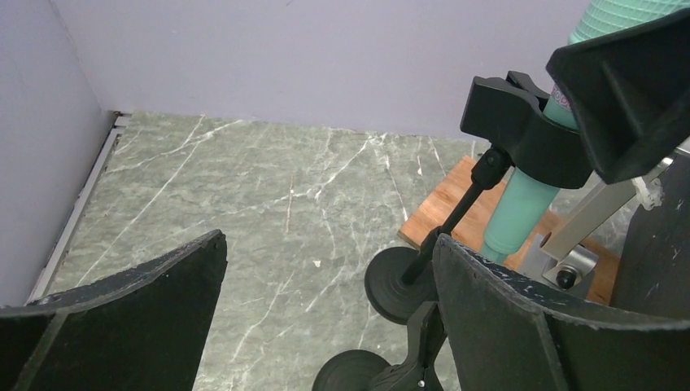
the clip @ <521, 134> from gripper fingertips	164 millimetres
